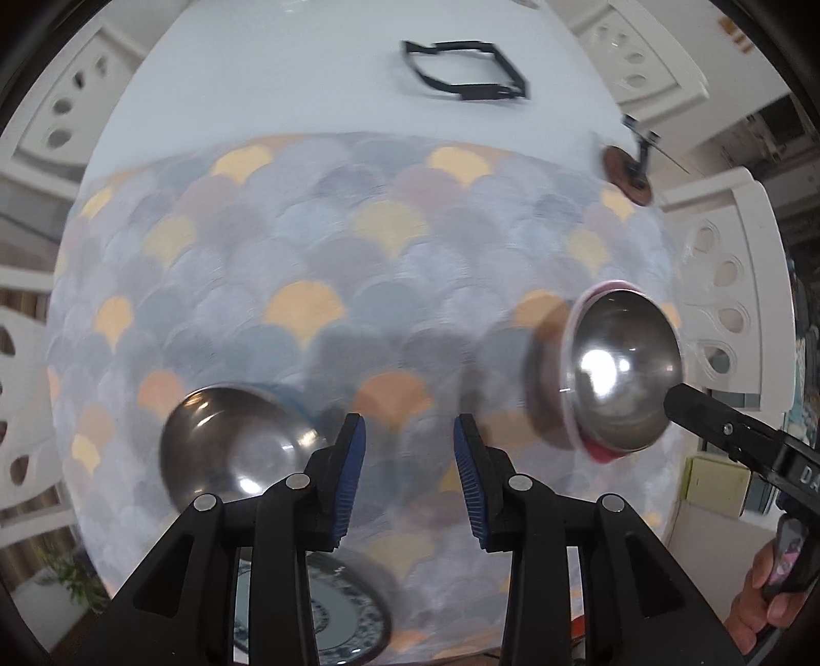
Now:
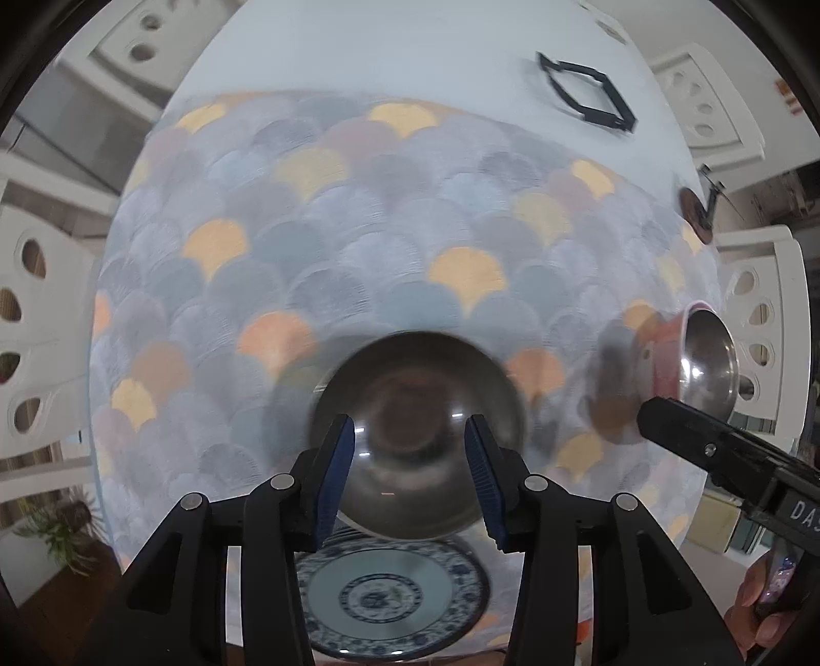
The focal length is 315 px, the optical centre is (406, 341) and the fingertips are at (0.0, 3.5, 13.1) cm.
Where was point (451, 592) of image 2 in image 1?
[355, 611]
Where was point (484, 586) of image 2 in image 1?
[381, 607]
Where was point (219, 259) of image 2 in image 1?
[117, 331]
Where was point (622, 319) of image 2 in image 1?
[511, 319]
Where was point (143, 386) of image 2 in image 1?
[88, 439]
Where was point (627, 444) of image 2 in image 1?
[542, 459]
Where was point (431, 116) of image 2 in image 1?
[268, 152]
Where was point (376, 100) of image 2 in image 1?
[221, 151]
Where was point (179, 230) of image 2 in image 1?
[91, 309]
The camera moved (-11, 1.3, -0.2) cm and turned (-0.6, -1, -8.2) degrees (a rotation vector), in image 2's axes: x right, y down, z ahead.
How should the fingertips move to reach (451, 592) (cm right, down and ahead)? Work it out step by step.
In image 1: (355, 611)
Lens distortion: too large to triangulate
Estimated depth: about 19.4 cm
Right of the camera: about 3.7 cm
Down from the camera: about 20.5 cm
Offset = (right, down, depth) - fingertips = (3.7, 20.5, 19.4) - (0.0, 3.5, 13.1) = (3.7, 17.0, 6.3) cm
Would the fingertips close on that exact spot? no
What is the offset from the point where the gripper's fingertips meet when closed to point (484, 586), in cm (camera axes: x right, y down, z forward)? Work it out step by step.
In image 1: (381, 607)
Lens distortion: too large to triangulate
Estimated depth: about 19.5 cm
Right of the camera: about 6.4 cm
Down from the camera: about 20.1 cm
Offset = (right, down, depth) - fingertips = (6.4, 20.1, 19.5) - (0.0, 3.5, 13.1) = (6.4, 16.6, 6.4) cm
Would the fingertips close on that exact spot? no
